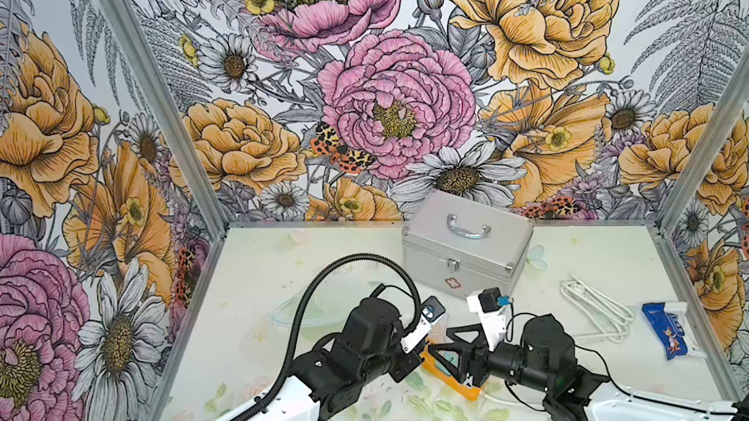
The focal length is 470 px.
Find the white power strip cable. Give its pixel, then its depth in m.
(611, 319), 1.031 m
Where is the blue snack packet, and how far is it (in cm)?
(669, 328), 99.7 cm
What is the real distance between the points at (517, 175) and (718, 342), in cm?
59.9
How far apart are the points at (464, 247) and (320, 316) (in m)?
0.363
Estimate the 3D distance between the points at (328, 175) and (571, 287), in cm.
64.3
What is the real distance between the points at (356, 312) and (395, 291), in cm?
8.0
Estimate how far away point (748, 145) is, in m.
0.968
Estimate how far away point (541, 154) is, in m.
1.106
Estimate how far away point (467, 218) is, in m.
1.035
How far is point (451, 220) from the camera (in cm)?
102.2
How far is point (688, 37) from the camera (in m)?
0.910
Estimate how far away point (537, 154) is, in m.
1.113
